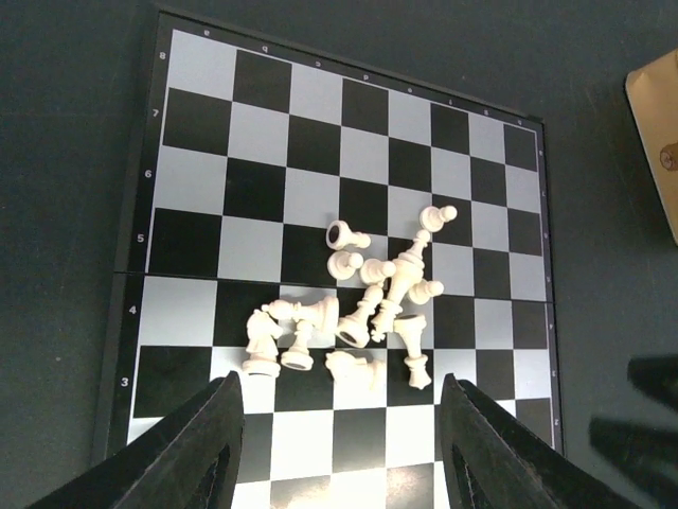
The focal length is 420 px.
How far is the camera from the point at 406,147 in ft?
0.85

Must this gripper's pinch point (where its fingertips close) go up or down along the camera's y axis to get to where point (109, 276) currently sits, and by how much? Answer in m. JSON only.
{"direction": "up", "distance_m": 0.024}

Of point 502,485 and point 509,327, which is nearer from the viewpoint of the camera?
point 502,485

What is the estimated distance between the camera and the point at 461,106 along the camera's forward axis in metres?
0.28

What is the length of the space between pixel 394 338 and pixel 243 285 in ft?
0.29

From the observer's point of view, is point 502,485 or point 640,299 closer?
point 502,485

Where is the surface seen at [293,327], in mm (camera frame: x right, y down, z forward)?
(-24, 36, 214)

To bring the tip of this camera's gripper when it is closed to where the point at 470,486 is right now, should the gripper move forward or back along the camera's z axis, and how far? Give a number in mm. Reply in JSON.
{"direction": "back", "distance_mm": 17}

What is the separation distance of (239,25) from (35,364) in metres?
0.21

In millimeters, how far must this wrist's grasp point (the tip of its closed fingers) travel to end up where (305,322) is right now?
115

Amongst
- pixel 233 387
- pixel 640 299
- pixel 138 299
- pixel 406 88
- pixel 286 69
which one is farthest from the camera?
pixel 640 299

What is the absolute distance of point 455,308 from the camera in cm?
25.6

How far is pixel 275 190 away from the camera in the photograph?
0.22 metres

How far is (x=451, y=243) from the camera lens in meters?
0.26

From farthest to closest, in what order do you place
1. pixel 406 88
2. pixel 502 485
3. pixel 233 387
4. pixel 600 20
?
pixel 600 20
pixel 406 88
pixel 233 387
pixel 502 485

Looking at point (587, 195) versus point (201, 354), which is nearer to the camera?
point (201, 354)

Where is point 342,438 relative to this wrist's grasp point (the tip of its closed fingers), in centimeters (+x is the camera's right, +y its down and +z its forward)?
(0.0, 6.1, 12.0)

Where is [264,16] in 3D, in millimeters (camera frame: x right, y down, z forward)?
(-47, -148, 253)

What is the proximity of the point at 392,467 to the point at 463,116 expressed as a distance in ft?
0.74

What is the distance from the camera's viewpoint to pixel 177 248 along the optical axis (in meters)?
0.20

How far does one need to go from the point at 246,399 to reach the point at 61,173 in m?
0.14

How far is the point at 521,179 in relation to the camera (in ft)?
0.97

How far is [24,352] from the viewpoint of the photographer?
18.2 centimetres

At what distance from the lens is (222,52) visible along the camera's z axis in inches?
8.76

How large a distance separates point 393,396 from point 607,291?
224mm

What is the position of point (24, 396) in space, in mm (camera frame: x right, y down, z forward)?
(-138, 61, 179)

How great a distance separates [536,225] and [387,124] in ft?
0.43
